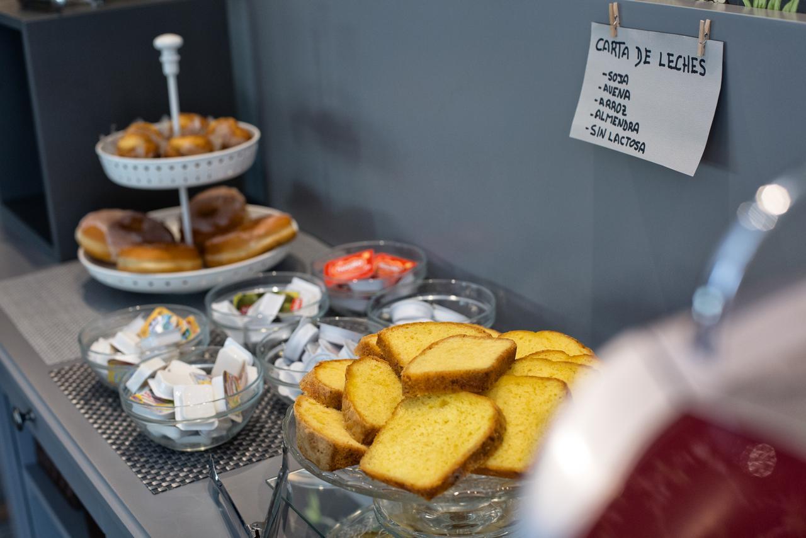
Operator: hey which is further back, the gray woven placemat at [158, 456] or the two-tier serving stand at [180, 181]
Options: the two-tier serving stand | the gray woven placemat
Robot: the two-tier serving stand
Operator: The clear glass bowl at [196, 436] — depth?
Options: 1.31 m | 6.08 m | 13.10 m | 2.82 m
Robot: 1.31 m
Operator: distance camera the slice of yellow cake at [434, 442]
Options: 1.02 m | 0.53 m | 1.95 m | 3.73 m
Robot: 1.02 m
